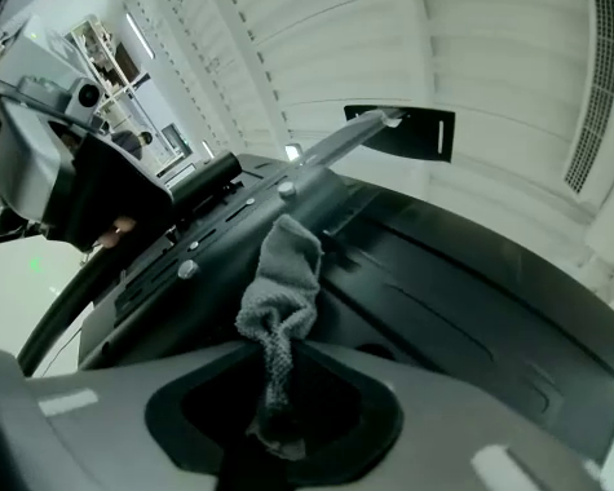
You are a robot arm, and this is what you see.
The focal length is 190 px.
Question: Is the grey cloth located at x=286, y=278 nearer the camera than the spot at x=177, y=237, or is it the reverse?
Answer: the grey cloth located at x=286, y=278

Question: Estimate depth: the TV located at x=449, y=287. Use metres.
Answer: 0.20 m

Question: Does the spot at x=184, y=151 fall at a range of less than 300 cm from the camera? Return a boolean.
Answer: false

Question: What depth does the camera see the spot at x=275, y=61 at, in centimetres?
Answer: 154 cm

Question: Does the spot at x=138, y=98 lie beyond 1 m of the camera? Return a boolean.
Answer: true

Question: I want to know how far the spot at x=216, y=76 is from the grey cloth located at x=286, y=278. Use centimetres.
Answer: 376 cm

